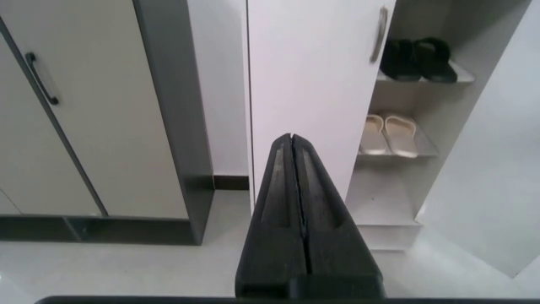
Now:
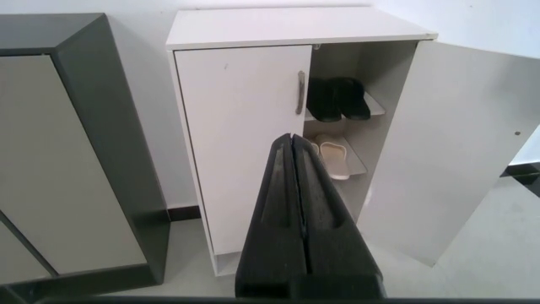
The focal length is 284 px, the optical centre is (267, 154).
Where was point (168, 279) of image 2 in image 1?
[206, 243]
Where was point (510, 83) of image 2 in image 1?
out of view
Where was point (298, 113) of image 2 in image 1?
[372, 62]
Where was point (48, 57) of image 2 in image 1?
out of view
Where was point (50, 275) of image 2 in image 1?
[101, 214]
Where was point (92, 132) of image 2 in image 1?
[156, 62]
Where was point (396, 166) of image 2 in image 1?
[481, 145]
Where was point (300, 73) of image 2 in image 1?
[383, 10]
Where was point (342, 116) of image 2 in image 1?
[421, 77]
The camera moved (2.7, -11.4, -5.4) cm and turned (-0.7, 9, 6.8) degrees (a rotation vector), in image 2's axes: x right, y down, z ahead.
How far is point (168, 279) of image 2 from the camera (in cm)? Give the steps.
Match in image 1: (206, 243)
Lens distortion: small
Without the rotation = (206, 243) rotated by (0.7, -9, -6.8) degrees = (169, 253)
Parallax in y = 253 - 279 = -26 px
Pixels from centre = 253 - 154 = 99 px
Depth = (focal length × move down - pixels from centre × move ahead) / parallax = (284 × (-11.4) - 99 × (-5.4)) / (-26) = (-3237.6 - (-534.6)) / (-26) = -2703 / (-26) = 104.0 cm
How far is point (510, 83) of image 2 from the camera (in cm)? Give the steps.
Match in image 1: out of view, so can't triangulate
Depth by eye ≈ 53.9 cm
